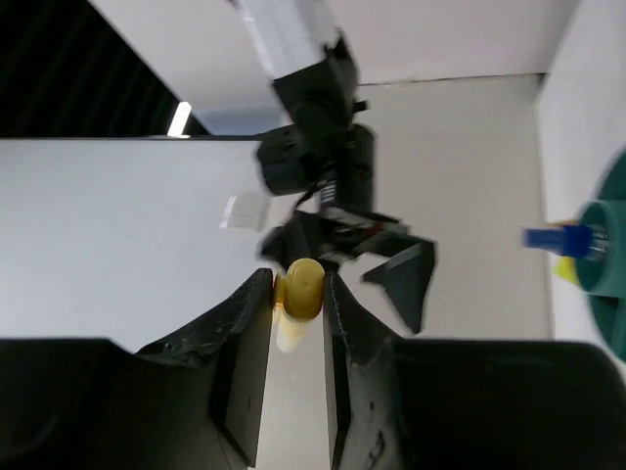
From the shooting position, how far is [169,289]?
0.83m

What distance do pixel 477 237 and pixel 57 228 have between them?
99.7 cm

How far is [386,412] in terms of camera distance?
0.137 feet

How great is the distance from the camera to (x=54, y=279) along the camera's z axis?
0.91m

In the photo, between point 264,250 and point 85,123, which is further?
point 85,123

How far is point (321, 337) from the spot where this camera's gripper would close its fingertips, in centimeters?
56.2

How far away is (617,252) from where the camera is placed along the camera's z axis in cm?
22.1

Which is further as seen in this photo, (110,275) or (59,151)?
(59,151)

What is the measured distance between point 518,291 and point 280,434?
476 millimetres

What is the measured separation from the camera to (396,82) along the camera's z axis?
2.918ft

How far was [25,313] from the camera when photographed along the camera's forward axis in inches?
34.86

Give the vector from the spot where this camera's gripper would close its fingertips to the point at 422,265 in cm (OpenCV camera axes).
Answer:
(9.7, 0.6, 17.1)

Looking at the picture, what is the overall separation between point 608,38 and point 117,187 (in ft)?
3.36

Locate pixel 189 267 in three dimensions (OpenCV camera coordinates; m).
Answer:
(-0.272, 0.065, 0.846)

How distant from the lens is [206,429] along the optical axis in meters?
0.06

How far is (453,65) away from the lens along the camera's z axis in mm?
824

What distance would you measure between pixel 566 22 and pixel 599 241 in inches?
26.33

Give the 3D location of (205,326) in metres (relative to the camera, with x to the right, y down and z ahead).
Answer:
(-0.025, 0.021, 0.090)

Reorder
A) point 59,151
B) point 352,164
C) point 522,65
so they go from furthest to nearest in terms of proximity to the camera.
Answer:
point 59,151
point 522,65
point 352,164

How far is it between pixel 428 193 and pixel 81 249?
2.699 ft

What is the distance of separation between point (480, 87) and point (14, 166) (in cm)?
127.4

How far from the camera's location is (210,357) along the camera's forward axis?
0.07m

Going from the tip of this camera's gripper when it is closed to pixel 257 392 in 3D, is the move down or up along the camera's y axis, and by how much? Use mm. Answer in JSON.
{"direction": "down", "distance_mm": 29}

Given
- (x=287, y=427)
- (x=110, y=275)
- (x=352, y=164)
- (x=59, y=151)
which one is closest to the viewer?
(x=352, y=164)

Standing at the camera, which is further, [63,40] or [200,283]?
[63,40]

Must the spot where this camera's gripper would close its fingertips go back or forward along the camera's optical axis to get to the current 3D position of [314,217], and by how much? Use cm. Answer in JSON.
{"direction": "forward", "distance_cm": 14.8}

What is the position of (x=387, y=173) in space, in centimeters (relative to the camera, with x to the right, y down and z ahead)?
(15.7, -13.5, 80.4)
